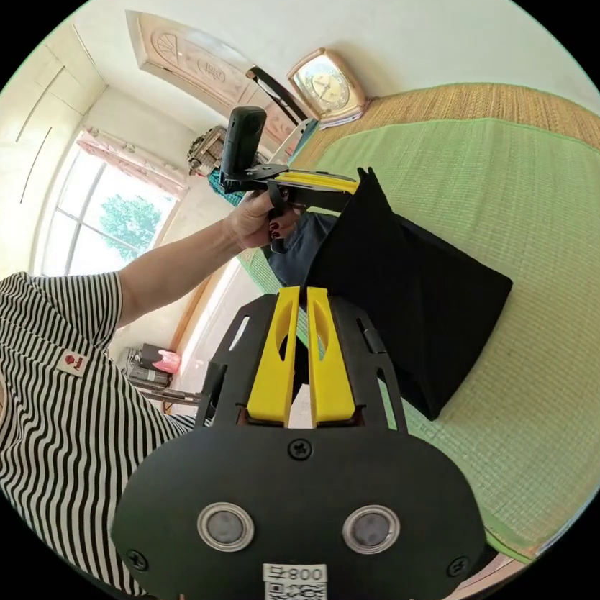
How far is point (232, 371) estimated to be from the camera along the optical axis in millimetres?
71

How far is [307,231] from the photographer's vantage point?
57.1 centimetres

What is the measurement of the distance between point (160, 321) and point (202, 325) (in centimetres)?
104.4

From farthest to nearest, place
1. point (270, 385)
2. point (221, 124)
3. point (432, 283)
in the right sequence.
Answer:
point (221, 124) → point (432, 283) → point (270, 385)

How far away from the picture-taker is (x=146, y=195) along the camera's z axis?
7.472ft

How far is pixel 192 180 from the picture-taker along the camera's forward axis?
7.984 ft

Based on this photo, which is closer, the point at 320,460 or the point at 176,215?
the point at 320,460

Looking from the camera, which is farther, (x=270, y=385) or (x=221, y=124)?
(x=221, y=124)

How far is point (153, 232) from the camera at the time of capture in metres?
2.594

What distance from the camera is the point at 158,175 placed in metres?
2.134

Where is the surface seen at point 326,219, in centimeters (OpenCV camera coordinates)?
(7.5, -22.2, 53.0)

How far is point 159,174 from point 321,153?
8.935 ft

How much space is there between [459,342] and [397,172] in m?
0.452

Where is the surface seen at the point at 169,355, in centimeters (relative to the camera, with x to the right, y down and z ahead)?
(-230.5, 97.8, 306.8)

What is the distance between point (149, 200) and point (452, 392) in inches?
144.03

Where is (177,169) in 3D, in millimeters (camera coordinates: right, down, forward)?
(-1787, -1875, 2241)

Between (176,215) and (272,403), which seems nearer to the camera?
(272,403)

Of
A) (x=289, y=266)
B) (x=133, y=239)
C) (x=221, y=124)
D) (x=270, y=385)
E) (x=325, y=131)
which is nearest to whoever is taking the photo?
(x=270, y=385)

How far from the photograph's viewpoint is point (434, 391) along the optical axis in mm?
232

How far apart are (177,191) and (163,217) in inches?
19.23

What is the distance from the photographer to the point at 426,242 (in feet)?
1.039

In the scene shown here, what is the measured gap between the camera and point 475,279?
240 mm

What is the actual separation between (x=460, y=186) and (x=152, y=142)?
139.11 inches
